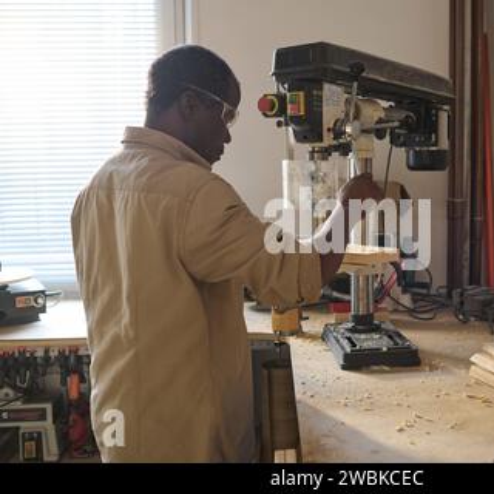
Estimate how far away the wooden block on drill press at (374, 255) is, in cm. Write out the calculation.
Opposite edges: (344, 255), (399, 255)
Actual size ≈ 15.2 cm
Size in pixels = 399 − 344 = 55 px
Focal length ≈ 670 px
Depth = focal length × actual size / size in pixels = 670 × 15.2 / 55 = 185.2 cm
